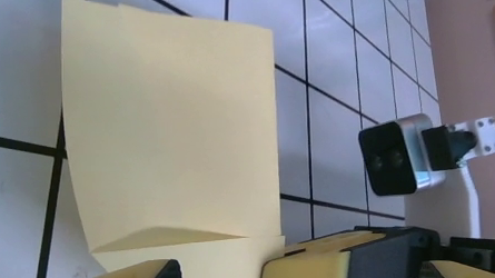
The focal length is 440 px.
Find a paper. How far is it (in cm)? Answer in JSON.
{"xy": [169, 95], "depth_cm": 18.9}
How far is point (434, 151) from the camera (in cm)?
23.2
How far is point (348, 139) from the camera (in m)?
0.420
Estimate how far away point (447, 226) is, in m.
0.234
